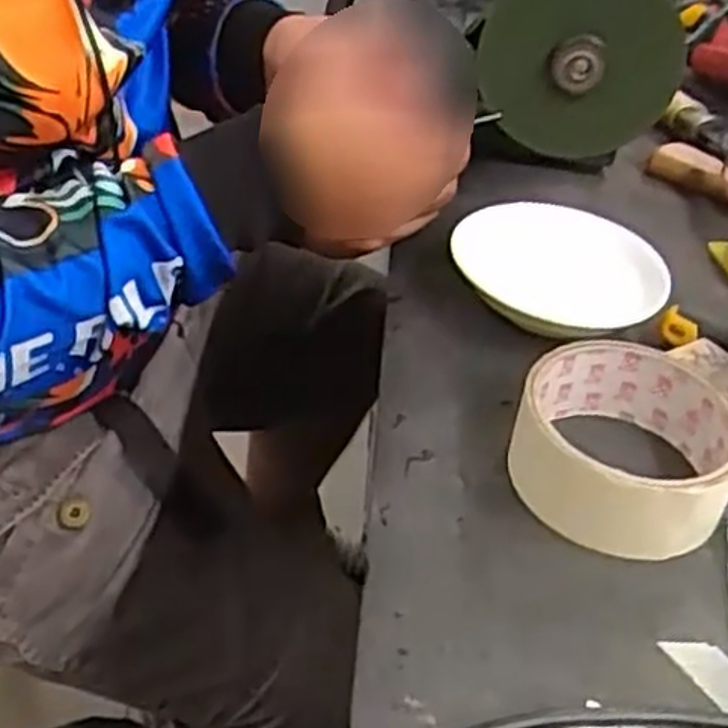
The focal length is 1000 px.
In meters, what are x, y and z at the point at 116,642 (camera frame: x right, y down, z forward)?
(-0.151, 0.171, 0.619)

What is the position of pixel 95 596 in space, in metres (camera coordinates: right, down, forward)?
(-0.162, 0.140, 0.609)

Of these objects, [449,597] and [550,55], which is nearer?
[449,597]

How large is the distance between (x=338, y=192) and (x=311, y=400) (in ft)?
1.505

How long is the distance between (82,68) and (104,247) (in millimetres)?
122

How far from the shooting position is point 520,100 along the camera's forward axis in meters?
0.531

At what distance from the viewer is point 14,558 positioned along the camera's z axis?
597 millimetres

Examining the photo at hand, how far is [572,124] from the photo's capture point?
53.9 centimetres

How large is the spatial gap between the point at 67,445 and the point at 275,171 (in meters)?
0.228

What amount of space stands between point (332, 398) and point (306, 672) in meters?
0.406

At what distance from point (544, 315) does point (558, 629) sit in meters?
0.156

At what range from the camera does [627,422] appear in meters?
0.431

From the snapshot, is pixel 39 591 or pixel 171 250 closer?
pixel 171 250

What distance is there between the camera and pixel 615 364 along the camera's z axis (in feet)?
1.366

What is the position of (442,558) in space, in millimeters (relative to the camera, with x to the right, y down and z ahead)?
(28, 70, 362)

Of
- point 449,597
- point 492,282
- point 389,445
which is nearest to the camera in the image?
point 449,597

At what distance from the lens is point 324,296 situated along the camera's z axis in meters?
0.893

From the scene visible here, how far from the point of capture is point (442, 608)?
0.345m

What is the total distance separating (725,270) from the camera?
0.535m

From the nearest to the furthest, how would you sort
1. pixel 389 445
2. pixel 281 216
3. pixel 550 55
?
pixel 389 445
pixel 550 55
pixel 281 216

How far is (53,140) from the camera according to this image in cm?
50.9

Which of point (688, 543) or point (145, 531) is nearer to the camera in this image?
point (688, 543)

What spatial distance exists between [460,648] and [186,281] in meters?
0.246
